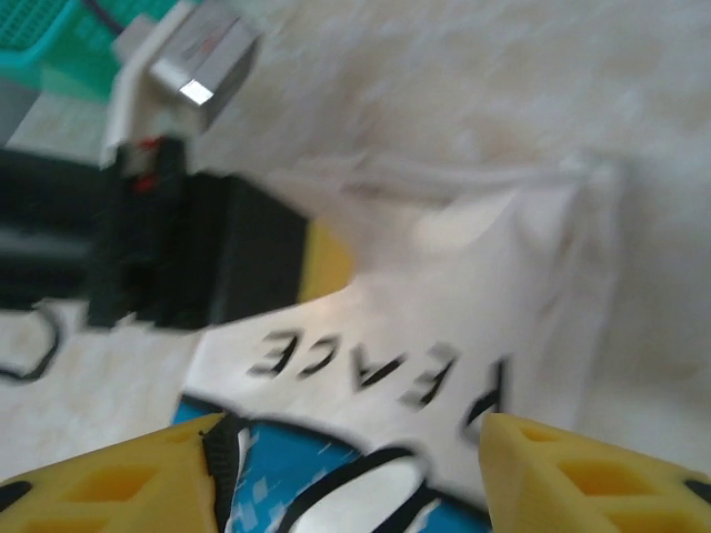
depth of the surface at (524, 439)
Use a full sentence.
The range from the camera to the surface at (524, 439) is 3.0 inches.
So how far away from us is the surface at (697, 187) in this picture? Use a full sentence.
The depth at the surface at (697, 187) is 7.9 inches.
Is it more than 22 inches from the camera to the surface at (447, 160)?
No.
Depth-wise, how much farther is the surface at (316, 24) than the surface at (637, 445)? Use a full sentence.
The distance from the camera to the surface at (316, 24) exceeds that to the surface at (637, 445) by 7.5 inches.
